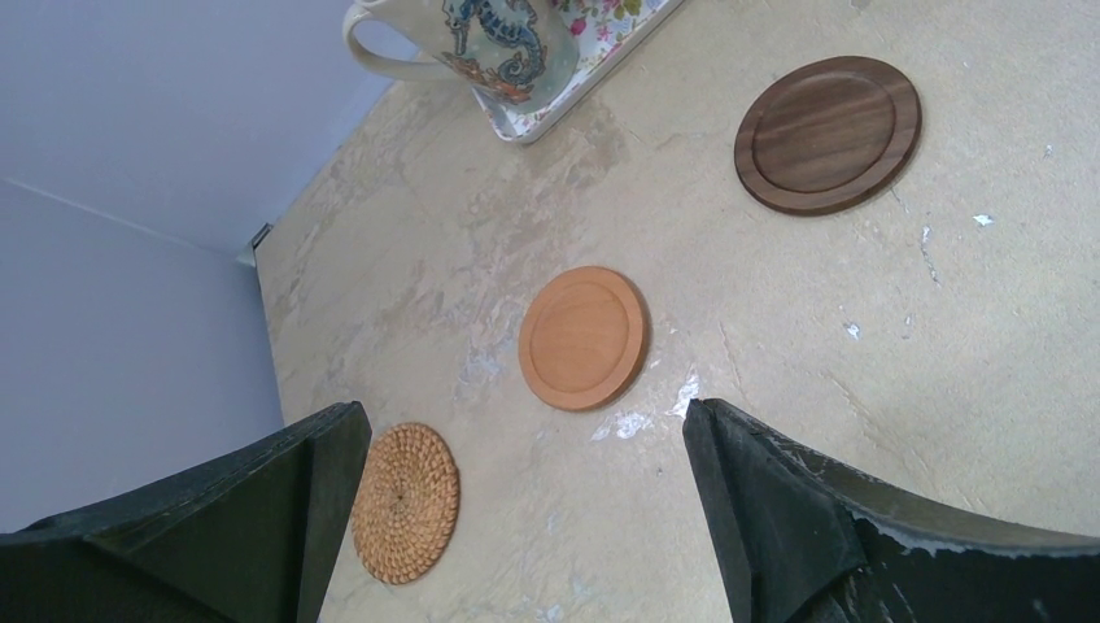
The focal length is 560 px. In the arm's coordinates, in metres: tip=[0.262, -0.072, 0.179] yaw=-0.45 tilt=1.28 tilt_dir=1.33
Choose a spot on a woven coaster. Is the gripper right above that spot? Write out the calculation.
Woven coaster: pixel (406, 499)
Going straight down, the gripper lands at: (732, 472)
Offset right in the picture ≈ -0.227 m
Offset up in the picture ≈ -0.005 m
Picture right, in the arm's axes = (cos(yaw), sin(yaw)) = (cos(-0.45), sin(-0.45)) = (0.900, -0.435)
Picture up, in the arm's axes = (-sin(yaw), cos(yaw)) = (0.435, 0.900)
Move = offset right × picture right + offset up × picture up = -0.227 × (0.900, -0.435) + (-0.005) × (0.435, 0.900) = (-0.206, 0.094) m
New position = tip + move = (0.262, -0.072) + (-0.206, 0.094) = (0.056, 0.022) m
Length of the move = √((-0.206)² + 0.094²) = 0.226 m
Lined up (within 0.02 m)? 0.226 ≥ 0.02, so no
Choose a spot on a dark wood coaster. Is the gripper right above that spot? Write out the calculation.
Dark wood coaster: pixel (830, 126)
Going straight down, the gripper lands at: (732, 472)
Offset right in the picture ≈ 0.076 m
Offset up in the picture ≈ 0.168 m
Picture right, in the arm's axes = (cos(yaw), sin(yaw)) = (cos(-0.45), sin(-0.45)) = (0.900, -0.435)
Picture up, in the arm's axes = (-sin(yaw), cos(yaw)) = (0.435, 0.900)
Move = offset right × picture right + offset up × picture up = 0.076 × (0.900, -0.435) + 0.168 × (0.435, 0.900) = (0.141, 0.118) m
New position = tip + move = (0.262, -0.072) + (0.141, 0.118) = (0.403, 0.046) m
Length of the move = √(0.141² + 0.118²) = 0.184 m
Lined up (within 0.02 m)? 0.184 ≥ 0.02, so no
